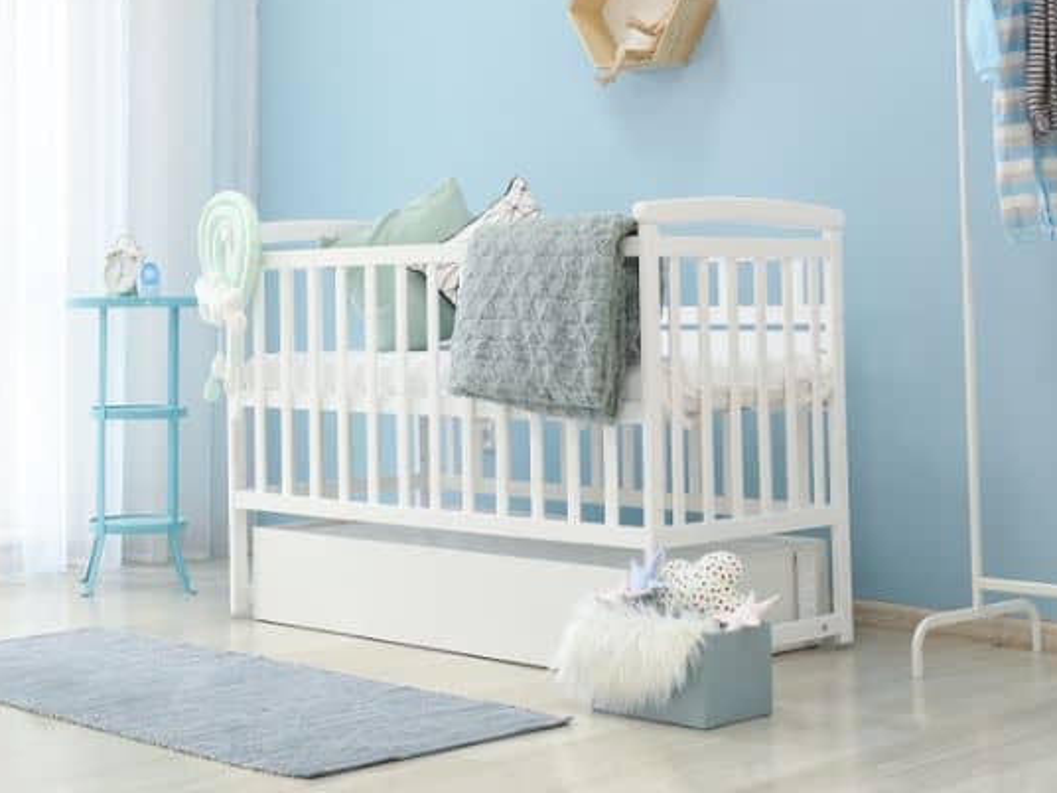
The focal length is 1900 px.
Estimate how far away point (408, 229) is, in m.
3.68
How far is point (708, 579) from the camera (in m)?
2.73
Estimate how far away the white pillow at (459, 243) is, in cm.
350.0
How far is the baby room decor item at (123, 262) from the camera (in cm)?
405.9
